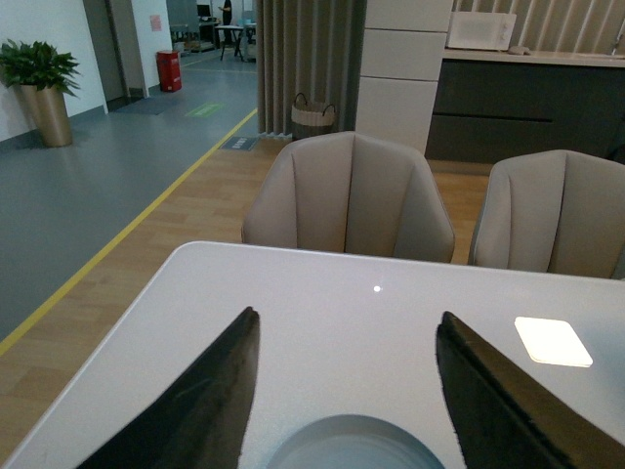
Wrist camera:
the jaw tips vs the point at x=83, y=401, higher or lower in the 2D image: higher
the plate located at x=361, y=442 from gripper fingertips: 38.6 centimetres
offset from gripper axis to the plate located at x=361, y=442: right by 4.7 centimetres, then down by 33.8 centimetres
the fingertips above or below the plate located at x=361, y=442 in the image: above
